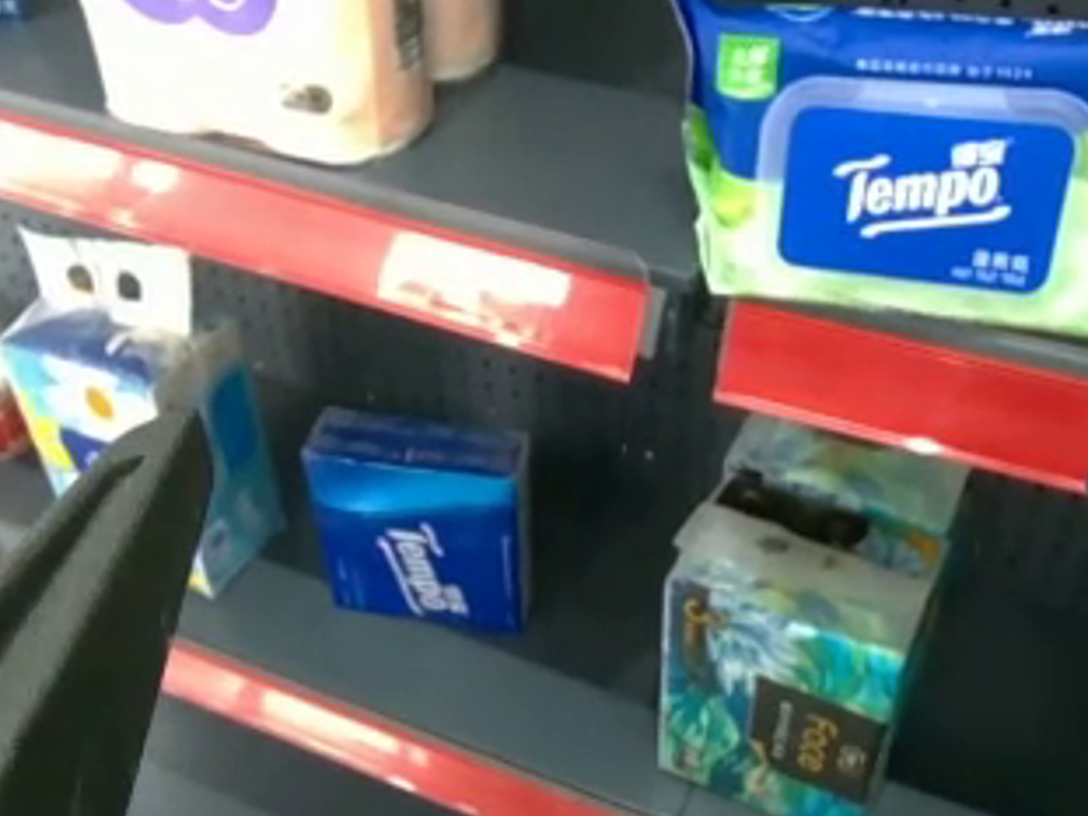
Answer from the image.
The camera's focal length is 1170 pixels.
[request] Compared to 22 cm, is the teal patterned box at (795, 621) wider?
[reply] no
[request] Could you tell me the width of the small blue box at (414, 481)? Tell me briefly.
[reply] That'd be about 14.4 cm.
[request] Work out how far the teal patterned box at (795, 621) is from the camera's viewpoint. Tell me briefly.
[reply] About 59.2 cm.
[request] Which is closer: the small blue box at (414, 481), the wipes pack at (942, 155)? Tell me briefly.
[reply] It looks like the wipes pack is nearer.
